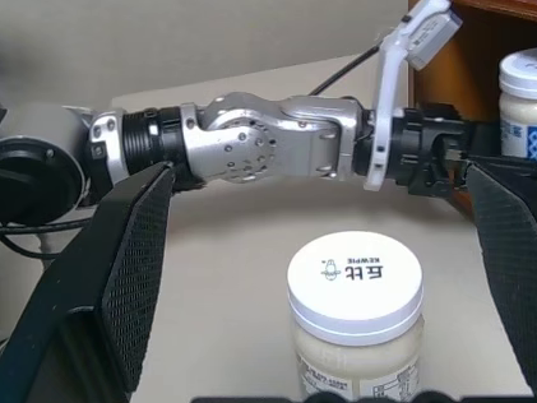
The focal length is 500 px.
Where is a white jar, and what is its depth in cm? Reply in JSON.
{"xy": [355, 281], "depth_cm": 21.5}
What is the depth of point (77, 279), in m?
0.071
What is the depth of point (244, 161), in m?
0.335
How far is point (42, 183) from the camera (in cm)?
30.4
